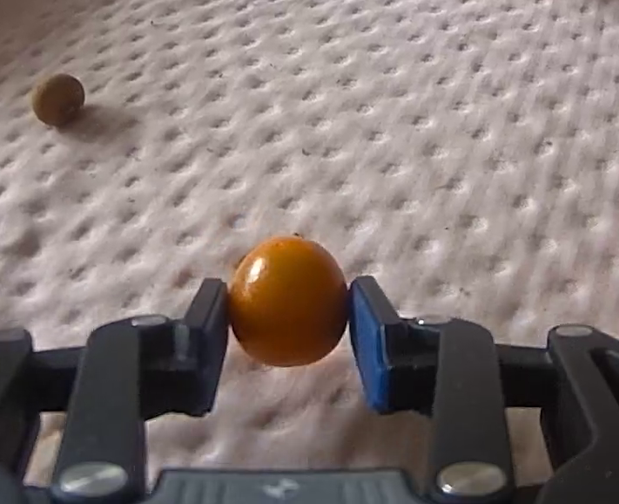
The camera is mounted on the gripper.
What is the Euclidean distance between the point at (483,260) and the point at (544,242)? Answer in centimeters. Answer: 2.3 cm
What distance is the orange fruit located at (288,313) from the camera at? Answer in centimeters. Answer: 12.8 cm
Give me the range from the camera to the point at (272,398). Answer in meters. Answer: 0.179 m
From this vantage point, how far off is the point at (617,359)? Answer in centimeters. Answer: 8.4 cm
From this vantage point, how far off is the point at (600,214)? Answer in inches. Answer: 8.3 in
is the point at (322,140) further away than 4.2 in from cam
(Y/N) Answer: Y
